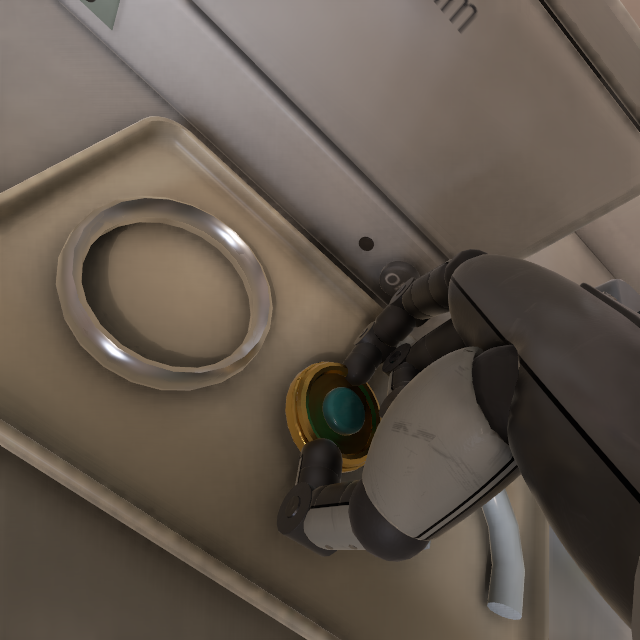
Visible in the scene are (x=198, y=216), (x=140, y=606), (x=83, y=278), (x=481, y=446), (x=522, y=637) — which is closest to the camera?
(x=481, y=446)

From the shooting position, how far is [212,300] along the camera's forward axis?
0.149 metres

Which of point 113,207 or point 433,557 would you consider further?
point 433,557

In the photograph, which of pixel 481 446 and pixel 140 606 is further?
pixel 140 606

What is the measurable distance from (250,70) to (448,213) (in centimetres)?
9.2

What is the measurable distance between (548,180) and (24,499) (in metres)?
0.178

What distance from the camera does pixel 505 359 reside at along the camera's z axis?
2.90 inches

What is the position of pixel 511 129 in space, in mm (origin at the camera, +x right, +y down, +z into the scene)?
(62, -62, 138)

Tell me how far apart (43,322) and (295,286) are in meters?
0.090

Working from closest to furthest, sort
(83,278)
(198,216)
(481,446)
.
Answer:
(481,446)
(83,278)
(198,216)

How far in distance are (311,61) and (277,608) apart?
169 mm

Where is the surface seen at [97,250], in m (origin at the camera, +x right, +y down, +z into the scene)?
(-0.069, -0.022, 0.132)

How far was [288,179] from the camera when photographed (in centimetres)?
18.1

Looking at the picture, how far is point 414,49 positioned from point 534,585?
210 mm

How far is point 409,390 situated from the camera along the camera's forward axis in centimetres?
8.3

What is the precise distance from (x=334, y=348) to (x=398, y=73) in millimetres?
101

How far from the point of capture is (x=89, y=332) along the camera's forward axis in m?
0.109

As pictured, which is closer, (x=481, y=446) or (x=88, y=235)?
(x=481, y=446)

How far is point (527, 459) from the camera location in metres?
0.062

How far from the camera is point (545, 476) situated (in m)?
0.058

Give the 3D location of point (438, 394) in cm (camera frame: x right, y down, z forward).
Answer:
(2.1, 1.3, 7.6)

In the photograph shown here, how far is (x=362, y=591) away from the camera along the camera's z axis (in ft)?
0.446

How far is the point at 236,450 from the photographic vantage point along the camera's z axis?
131 mm
